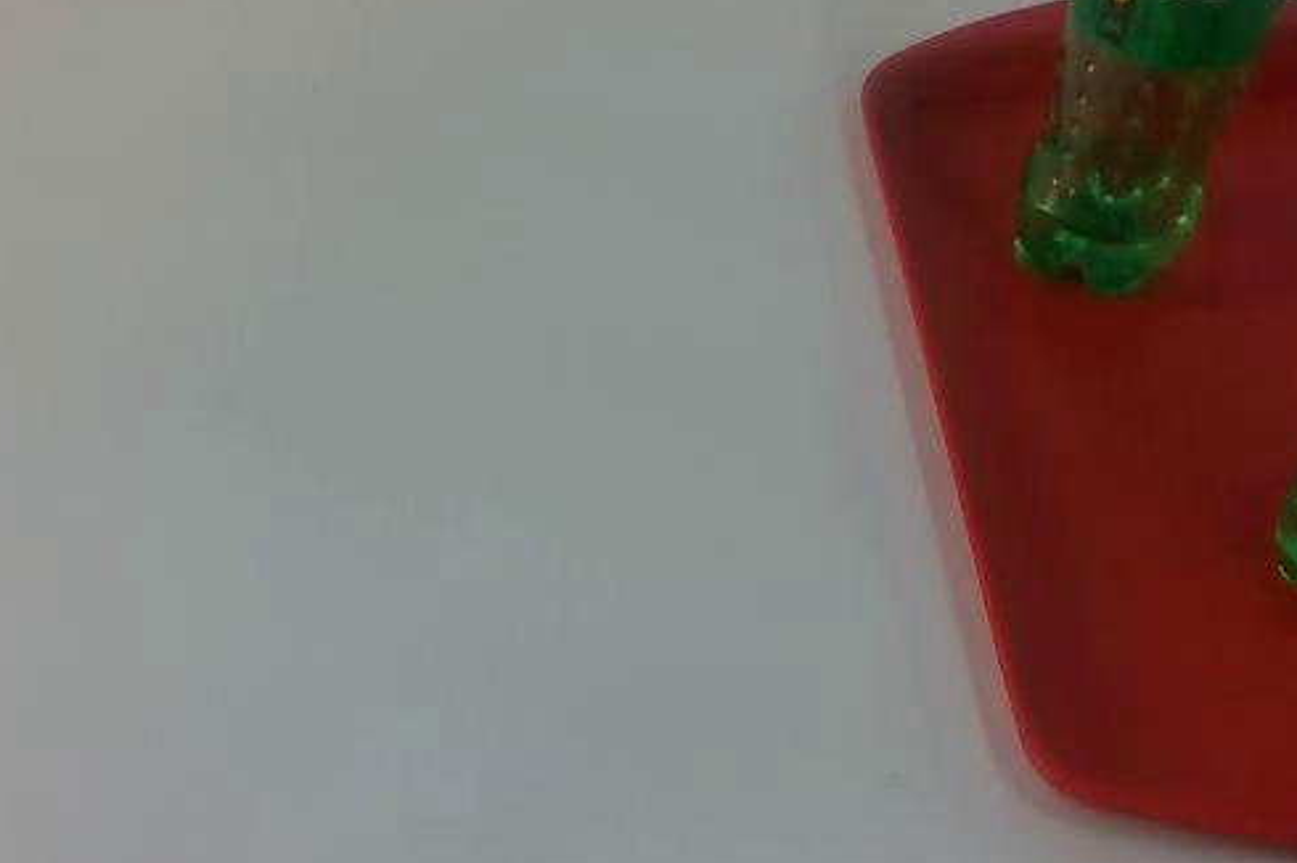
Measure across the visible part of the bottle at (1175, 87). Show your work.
Real size ≈ 5.5 cm
Endpoints: (1065, 54), (1235, 105)
Apparent size = √((1235 - 1065)² + (105 - 54)²) = 177 px
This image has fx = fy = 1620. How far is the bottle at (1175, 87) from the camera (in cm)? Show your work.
Depth = focal length × real size / apparent size = 1620 × 5.5 / 177 = 50.3 cm
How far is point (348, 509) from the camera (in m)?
0.52
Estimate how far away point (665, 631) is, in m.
0.48
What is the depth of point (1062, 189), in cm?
55.9
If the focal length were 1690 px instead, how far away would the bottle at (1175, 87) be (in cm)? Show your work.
Depth = focal length × real size / apparent size = 1690 × 5.5 / 177 = 52.5 cm
